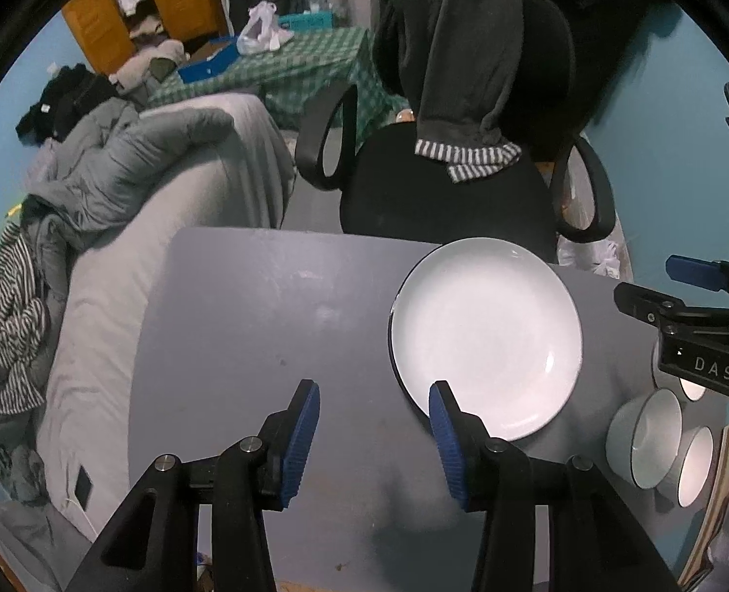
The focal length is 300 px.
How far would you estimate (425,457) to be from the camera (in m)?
0.238

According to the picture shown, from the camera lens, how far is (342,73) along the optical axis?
100.9 centimetres

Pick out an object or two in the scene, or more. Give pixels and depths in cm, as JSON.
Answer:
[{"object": "bed", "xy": [130, 274], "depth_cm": 58.0}, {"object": "white plate", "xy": [487, 337], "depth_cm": 25.7}, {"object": "black office chair", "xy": [448, 200], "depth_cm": 58.4}, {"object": "grey table", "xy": [276, 322], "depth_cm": 28.2}]

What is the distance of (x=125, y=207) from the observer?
1.972 ft

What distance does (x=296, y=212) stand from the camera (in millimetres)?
1141

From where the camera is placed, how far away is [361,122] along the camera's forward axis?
3.757ft

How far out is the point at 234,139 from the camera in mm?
747

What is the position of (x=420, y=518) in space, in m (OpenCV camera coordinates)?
(0.051, 0.207, 0.219)

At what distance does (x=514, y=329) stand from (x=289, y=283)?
22.4 centimetres

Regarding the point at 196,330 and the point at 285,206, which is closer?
the point at 196,330

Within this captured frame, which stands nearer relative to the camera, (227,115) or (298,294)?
(298,294)

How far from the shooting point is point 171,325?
11.13 inches

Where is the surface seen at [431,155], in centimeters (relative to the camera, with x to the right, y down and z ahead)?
(15.0, -32.1, 61.4)

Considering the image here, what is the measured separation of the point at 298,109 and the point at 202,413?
1.331m

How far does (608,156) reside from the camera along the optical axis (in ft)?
2.099

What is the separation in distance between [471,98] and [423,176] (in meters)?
0.236

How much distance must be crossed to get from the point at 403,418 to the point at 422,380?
0.043 m

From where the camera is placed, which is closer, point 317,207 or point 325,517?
point 325,517
